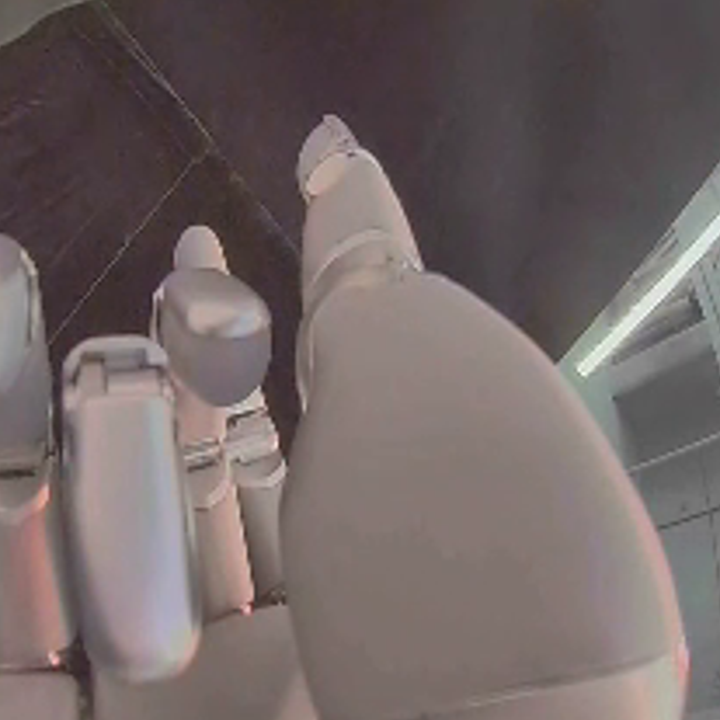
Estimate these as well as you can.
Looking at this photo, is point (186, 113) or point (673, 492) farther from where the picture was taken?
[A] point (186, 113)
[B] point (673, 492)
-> B
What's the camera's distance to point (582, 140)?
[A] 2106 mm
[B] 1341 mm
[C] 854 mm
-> C
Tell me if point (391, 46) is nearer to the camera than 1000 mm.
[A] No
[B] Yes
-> B
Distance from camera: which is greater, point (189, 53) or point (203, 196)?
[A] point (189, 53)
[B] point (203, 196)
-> B
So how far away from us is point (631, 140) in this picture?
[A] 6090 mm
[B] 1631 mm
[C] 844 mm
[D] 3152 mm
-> C
